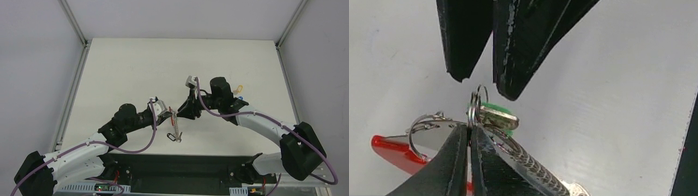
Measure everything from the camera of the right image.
To grasp the green key near 499,116, the jaws have to slide right.
The image puts the green key near 499,116 at a depth of 17 cm.
